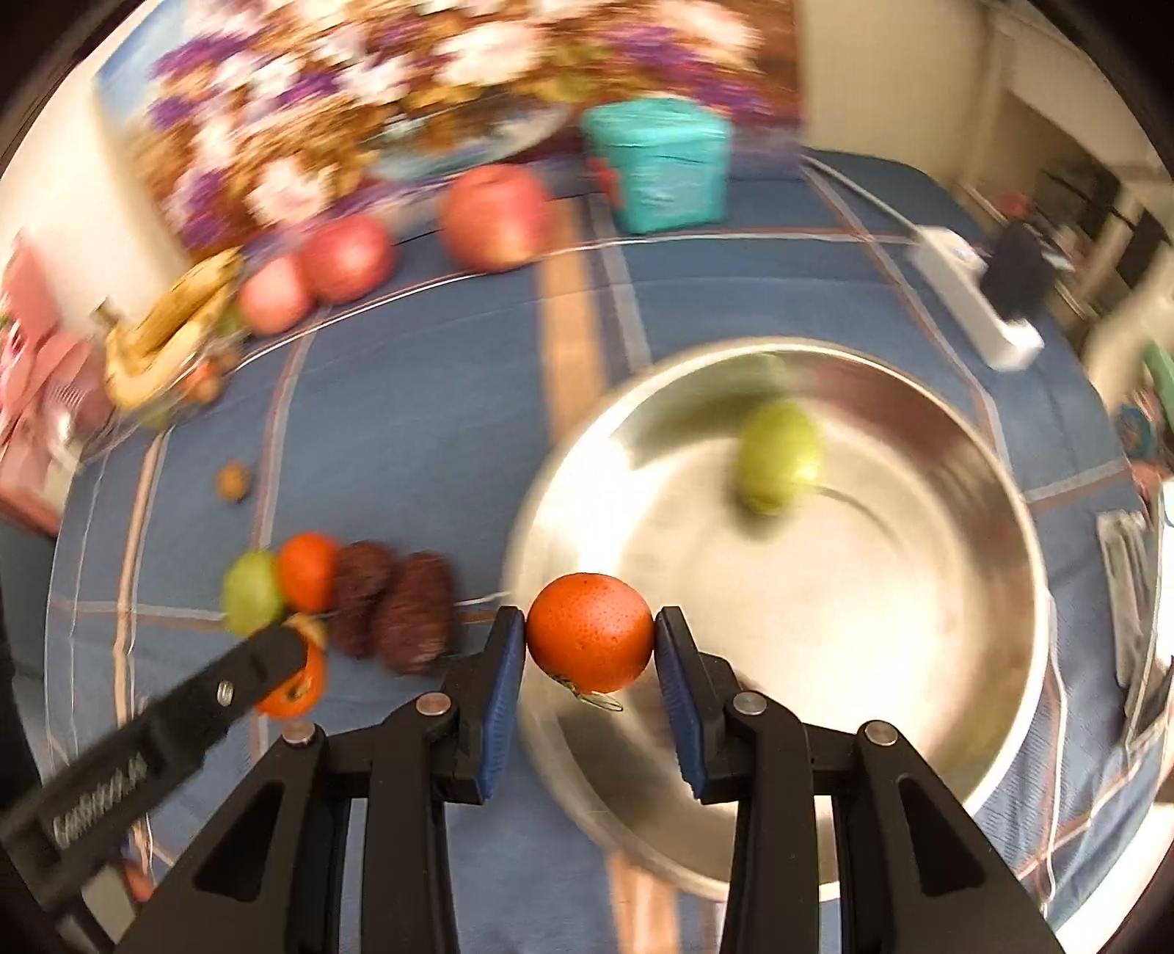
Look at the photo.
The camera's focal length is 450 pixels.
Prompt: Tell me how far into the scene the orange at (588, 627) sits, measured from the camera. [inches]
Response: approximately 4.1 in

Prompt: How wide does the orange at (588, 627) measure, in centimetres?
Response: approximately 3.3 cm

